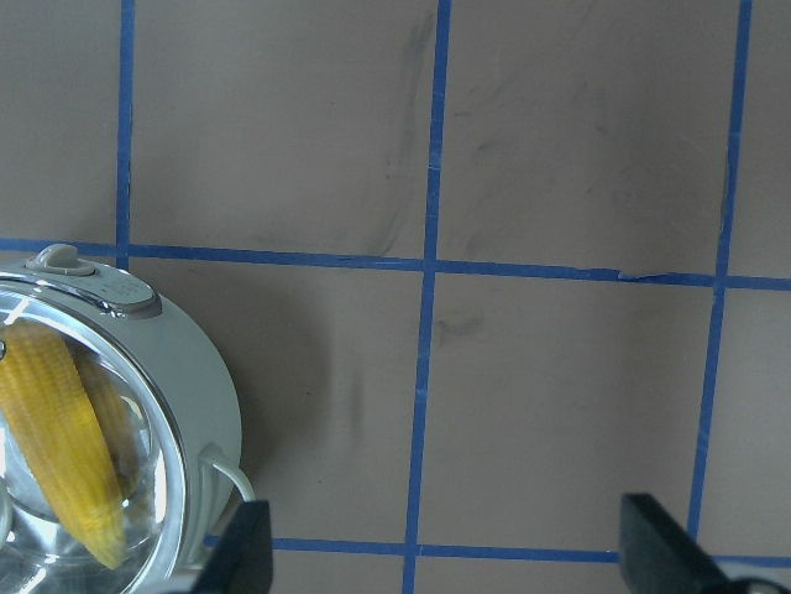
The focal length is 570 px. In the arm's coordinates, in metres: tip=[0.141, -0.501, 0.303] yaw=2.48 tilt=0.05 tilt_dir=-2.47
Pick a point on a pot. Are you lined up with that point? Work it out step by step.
Pot: pixel (187, 373)
Going straight down, the gripper lands at: (410, 353)
Error right in the picture ~ -0.149 m
Error up in the picture ~ 0.001 m
Picture right, in the arm's axes = (cos(yaw), sin(yaw)) = (cos(2.48), sin(2.48)) = (-0.789, 0.614)
Picture up, in the arm's axes = (-sin(yaw), cos(yaw)) = (-0.614, -0.789)
Move = error right * picture right + error up * picture up = -0.149 * (-0.789, 0.614) + 0.001 * (-0.614, -0.789) = (0.117, -0.092) m
New position = tip + move = (0.141, -0.501) + (0.117, -0.092) = (0.258, -0.593) m
Distance to move = sqrt(0.117**2 + (-0.092)**2) = 0.149 m
Lined up (within 0.02 m)? 0.149 >= 0.02, so no
